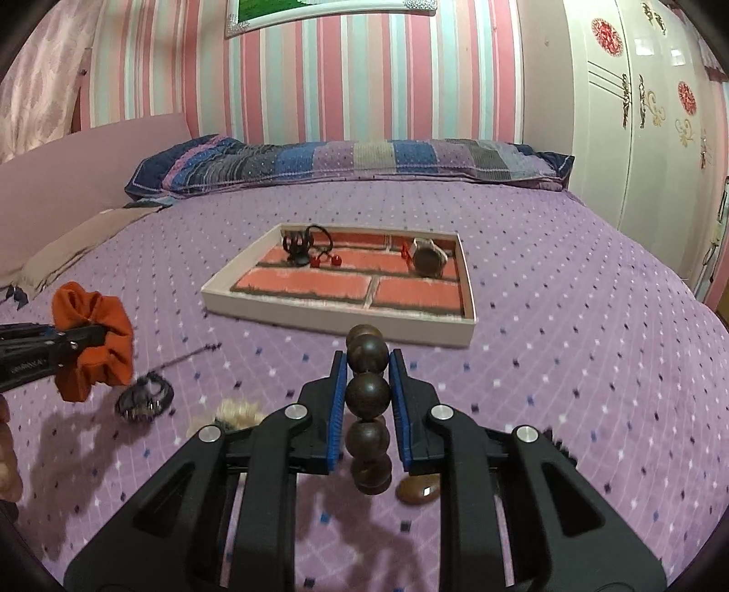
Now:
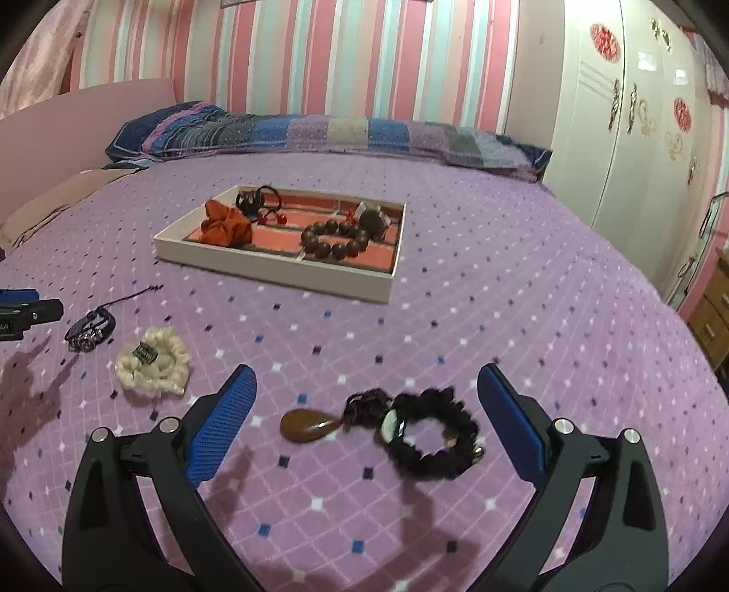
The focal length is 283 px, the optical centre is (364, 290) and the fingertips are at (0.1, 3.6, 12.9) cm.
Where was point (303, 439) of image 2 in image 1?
[421, 501]
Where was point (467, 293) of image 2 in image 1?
[537, 326]
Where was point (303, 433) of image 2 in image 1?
[420, 496]
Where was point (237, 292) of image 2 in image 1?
[311, 348]
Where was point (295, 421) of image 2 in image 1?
[412, 486]
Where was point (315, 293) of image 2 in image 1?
[394, 343]
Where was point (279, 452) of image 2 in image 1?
[399, 519]
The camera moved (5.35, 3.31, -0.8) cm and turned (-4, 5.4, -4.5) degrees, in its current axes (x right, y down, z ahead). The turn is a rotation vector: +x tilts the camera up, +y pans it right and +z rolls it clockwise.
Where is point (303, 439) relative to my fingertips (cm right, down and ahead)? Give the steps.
In image 1: (421, 501)
Lens distortion: too large to triangulate
Estimated depth ~ 16.1 cm
Right of the camera ~ -3.9 cm
Down from the camera ~ 9.7 cm
Offset = (right, down, depth) - fingertips = (-3.9, 9.7, 16.1) - (0.1, 3.6, 12.9) = (-4.0, 6.1, 3.2) cm
Would the fingertips close on that exact spot? no
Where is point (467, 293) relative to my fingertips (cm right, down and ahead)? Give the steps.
In image 1: (537, 326)
Lens distortion: too large to triangulate
Estimated depth ~ 32.0 cm
Right of the camera ~ 12.3 cm
Down from the camera ~ 0.4 cm
Offset = (right, down, depth) - fingertips = (12.3, 0.4, 32.0) - (0.1, 3.6, 12.9) = (12.2, -3.2, 19.1) cm
Would the fingertips close on that exact spot? no
